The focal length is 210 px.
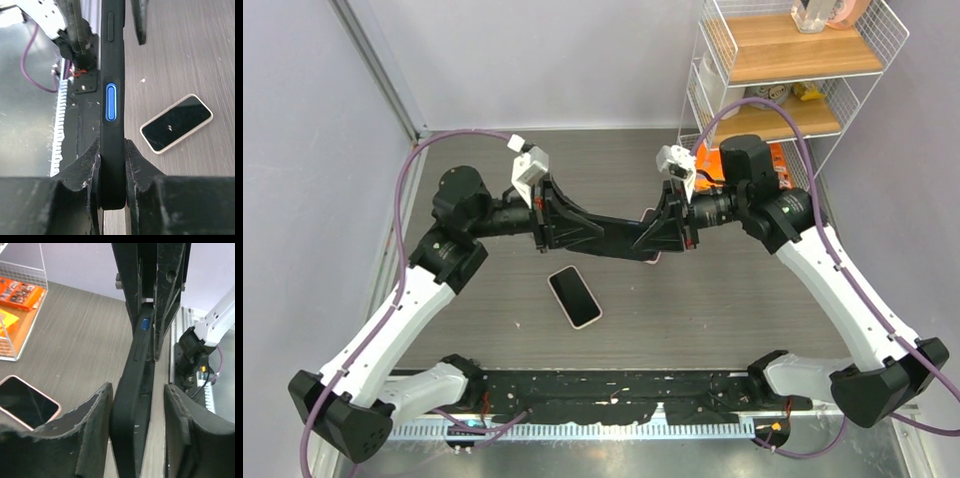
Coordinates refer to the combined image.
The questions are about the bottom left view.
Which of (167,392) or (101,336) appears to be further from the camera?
(101,336)

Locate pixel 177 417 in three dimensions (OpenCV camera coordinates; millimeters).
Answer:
(25, 23, 84)

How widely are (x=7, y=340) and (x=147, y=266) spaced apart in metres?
0.414

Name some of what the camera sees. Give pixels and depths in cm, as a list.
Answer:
- black phone case (133, 414): 11.7 cm

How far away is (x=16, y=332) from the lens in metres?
0.612

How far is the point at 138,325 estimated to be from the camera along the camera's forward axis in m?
0.169

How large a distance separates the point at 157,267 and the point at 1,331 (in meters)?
0.496

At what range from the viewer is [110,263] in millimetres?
729

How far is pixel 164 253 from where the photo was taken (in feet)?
0.548

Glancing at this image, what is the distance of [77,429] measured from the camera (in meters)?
0.071

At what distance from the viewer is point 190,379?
23.54 inches

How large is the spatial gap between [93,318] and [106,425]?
63.0cm

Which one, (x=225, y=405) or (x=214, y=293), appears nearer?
(x=225, y=405)

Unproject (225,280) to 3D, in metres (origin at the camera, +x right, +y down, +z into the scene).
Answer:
(0.379, -0.284, 0.703)

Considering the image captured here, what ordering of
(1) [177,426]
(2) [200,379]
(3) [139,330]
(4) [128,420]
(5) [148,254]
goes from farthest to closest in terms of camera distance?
1. (2) [200,379]
2. (5) [148,254]
3. (3) [139,330]
4. (4) [128,420]
5. (1) [177,426]

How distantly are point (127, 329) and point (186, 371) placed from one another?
238 millimetres

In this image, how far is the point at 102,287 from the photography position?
2.647ft

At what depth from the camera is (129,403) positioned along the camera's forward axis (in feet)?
0.385
